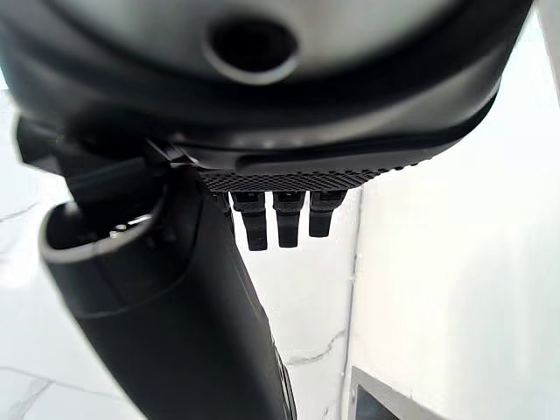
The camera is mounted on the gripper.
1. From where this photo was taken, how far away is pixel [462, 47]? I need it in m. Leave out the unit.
0.046
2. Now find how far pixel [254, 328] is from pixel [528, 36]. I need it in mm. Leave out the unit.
270
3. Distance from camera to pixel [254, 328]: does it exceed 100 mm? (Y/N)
N.
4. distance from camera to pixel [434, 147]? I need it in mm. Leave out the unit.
62
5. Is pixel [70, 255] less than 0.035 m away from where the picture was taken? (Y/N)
N.
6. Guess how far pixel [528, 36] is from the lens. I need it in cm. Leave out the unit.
18.4
